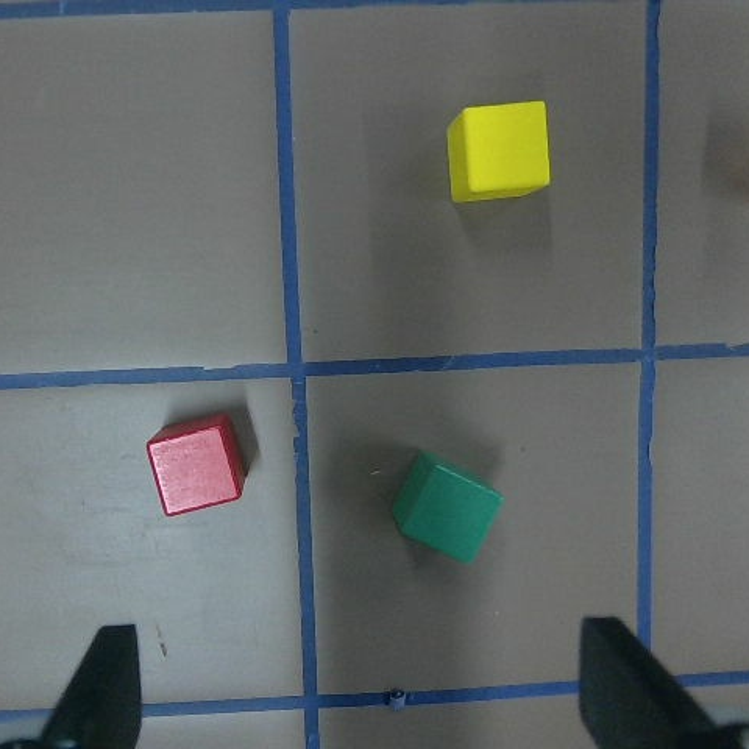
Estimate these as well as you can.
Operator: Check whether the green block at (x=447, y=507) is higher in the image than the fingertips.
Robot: yes
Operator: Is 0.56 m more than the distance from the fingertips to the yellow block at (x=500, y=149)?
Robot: yes
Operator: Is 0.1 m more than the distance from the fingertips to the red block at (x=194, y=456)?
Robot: no
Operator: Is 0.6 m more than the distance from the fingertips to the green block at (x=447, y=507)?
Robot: yes
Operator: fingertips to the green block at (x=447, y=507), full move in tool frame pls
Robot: right by 0.078 m / down by 0.055 m / forward by 0.283 m
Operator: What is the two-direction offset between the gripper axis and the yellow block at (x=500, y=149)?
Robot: right by 0.105 m / up by 0.161 m
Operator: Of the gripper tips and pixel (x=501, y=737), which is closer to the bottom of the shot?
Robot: pixel (x=501, y=737)
